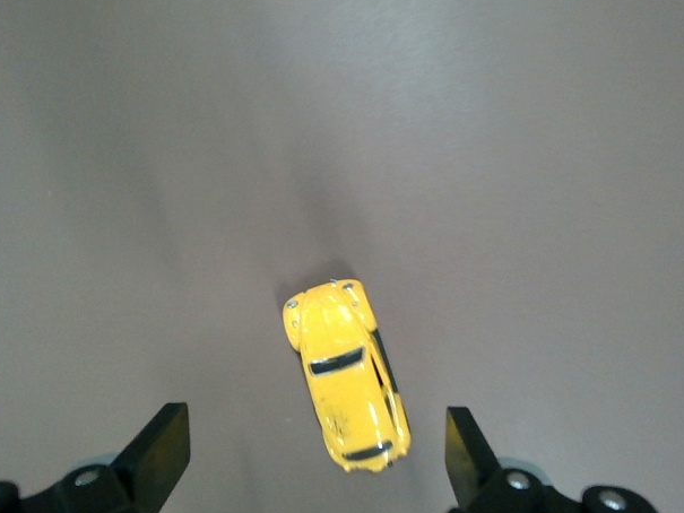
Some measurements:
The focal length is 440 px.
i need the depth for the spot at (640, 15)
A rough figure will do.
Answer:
24cm
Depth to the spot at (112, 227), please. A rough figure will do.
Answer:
26cm
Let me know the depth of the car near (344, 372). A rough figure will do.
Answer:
21cm
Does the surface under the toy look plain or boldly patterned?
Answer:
Plain, with soft shadows
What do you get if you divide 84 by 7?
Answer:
Dividing 84 by 7 gives 12.
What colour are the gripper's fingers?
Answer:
The gripper's fingers are black.
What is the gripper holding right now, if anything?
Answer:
Nothing, it's open
